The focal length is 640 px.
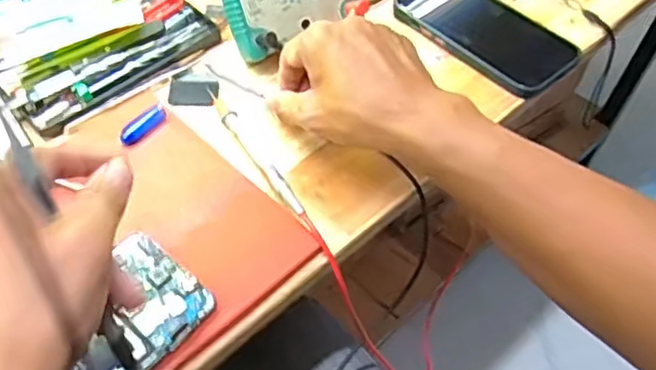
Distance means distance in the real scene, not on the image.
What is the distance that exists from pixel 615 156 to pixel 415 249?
39.27 inches

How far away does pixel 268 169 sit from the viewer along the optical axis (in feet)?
1.458

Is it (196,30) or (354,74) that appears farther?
(196,30)

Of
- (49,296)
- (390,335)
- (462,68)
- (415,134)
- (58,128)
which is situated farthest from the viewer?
(390,335)

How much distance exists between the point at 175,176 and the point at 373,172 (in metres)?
0.141

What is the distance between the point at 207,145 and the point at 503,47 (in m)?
0.282

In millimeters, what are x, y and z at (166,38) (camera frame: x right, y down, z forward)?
(-135, -122, 521)

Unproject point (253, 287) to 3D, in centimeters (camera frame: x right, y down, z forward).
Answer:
(-4.7, 6.4, 39.8)

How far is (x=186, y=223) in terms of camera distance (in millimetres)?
417

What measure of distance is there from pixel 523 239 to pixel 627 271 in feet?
0.174

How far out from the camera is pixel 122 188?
0.894ft

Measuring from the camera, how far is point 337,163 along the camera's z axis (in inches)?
18.34

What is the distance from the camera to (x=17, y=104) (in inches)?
18.24

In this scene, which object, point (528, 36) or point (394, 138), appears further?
point (528, 36)

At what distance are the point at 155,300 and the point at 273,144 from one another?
15.2cm

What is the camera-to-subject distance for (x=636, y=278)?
13.68 inches

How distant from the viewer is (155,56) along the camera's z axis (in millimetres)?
512

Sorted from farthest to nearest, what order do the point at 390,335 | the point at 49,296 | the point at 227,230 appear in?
the point at 390,335, the point at 227,230, the point at 49,296

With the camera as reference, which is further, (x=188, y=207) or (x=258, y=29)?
(x=258, y=29)

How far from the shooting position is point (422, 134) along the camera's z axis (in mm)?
379

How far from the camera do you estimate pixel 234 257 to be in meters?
0.408

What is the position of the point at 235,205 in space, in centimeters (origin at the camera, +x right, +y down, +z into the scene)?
(-6.3, 1.4, 42.8)

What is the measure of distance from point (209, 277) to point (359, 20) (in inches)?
7.46
